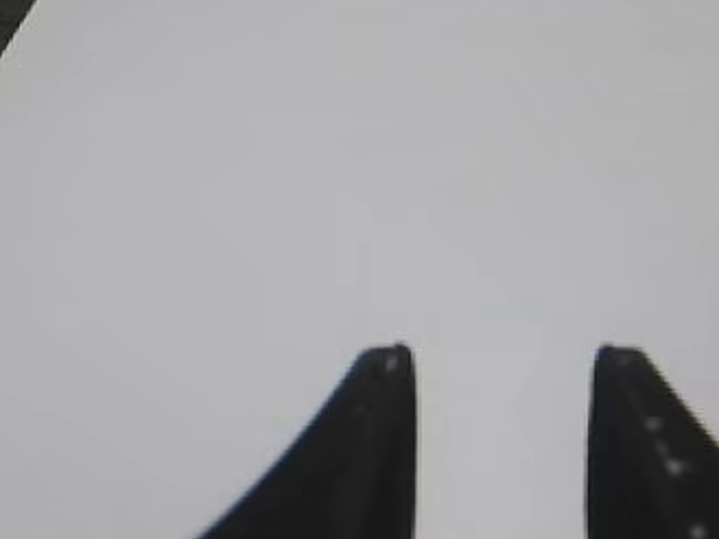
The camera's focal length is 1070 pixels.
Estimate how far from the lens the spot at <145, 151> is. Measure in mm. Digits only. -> 432
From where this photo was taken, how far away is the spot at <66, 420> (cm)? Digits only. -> 37.7
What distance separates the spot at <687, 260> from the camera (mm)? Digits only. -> 369
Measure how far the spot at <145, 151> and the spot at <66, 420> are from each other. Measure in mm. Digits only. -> 110
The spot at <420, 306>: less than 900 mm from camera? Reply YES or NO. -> YES
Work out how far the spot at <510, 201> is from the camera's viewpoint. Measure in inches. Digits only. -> 15.5
